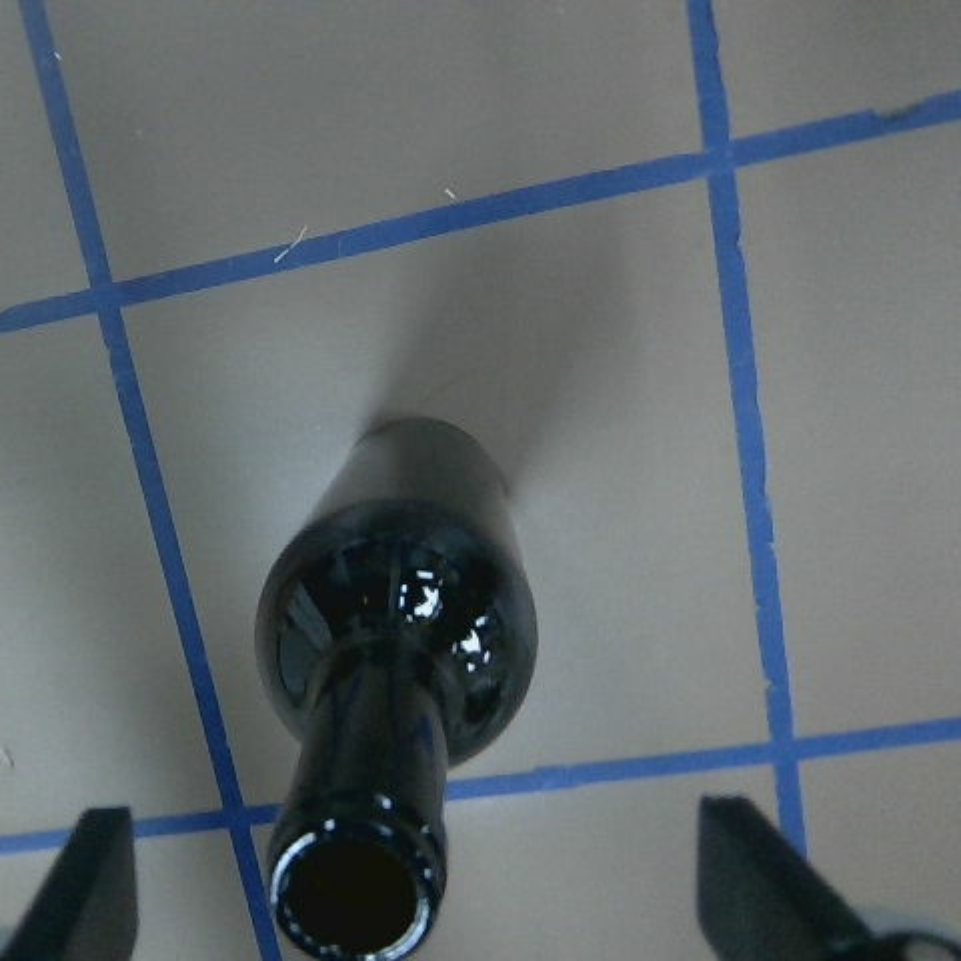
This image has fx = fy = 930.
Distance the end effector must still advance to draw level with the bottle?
49 mm
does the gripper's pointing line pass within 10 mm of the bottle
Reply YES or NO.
NO
